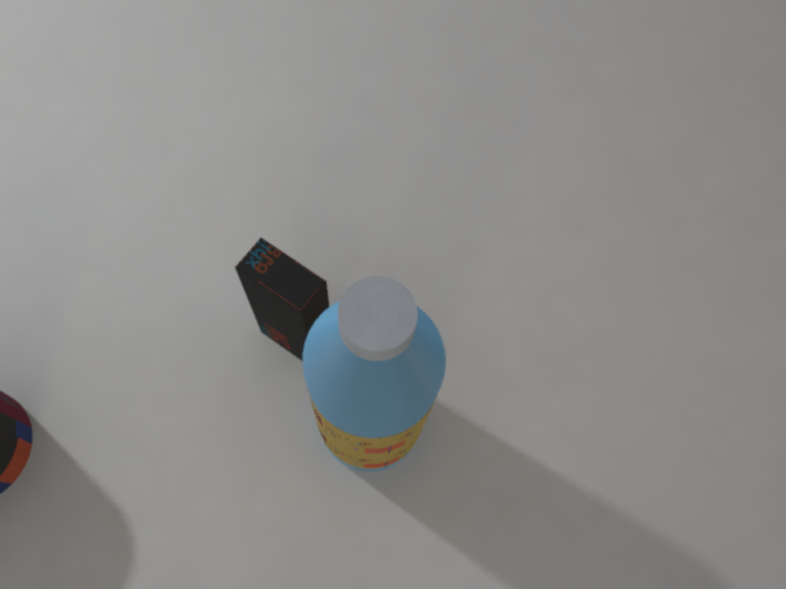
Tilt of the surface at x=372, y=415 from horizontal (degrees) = 63
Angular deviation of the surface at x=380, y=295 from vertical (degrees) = 90
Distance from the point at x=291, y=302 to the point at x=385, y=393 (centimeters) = 9.1
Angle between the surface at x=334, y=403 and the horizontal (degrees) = 63
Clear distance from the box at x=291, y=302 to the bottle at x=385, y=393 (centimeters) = 1.7
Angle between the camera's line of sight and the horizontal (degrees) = 68
